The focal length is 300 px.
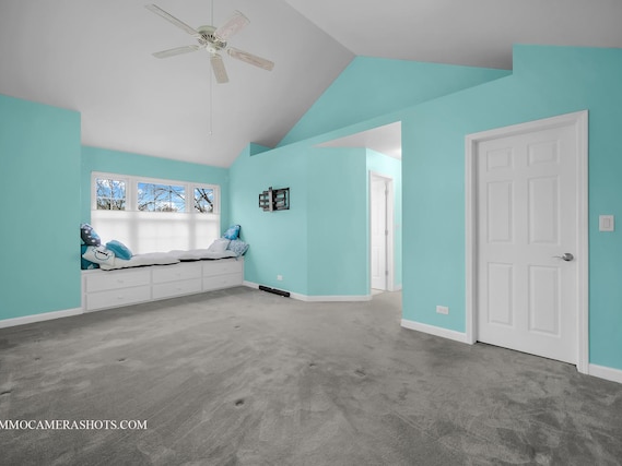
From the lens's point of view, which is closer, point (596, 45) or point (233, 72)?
point (596, 45)

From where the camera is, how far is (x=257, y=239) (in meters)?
5.67

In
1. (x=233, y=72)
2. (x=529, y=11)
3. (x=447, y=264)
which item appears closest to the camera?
(x=529, y=11)

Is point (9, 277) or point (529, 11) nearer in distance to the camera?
point (529, 11)

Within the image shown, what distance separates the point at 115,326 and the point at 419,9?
453cm

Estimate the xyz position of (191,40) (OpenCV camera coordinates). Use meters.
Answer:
(-1.42, -2.30, 3.55)

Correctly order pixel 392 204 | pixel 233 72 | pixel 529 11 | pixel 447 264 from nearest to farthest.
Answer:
1. pixel 529 11
2. pixel 447 264
3. pixel 233 72
4. pixel 392 204

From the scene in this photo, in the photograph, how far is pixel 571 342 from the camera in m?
2.46

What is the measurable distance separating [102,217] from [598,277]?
638cm

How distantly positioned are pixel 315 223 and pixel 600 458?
3752 millimetres

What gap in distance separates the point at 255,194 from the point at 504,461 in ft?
16.8

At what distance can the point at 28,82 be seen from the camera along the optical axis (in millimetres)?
3405

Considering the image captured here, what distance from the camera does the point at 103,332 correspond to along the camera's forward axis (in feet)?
10.8

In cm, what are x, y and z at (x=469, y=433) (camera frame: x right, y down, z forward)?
(87, 111, 164)

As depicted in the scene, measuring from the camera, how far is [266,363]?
2.50m

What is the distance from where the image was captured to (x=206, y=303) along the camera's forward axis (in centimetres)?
451

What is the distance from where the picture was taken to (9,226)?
3.51m

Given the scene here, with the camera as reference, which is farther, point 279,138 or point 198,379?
point 279,138

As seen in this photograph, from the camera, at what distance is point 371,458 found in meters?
1.46

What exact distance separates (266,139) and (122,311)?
3819 mm

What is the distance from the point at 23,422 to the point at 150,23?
365 cm

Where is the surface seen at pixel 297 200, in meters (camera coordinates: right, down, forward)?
(-0.22, -0.54, 4.87)

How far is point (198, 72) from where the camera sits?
156 inches
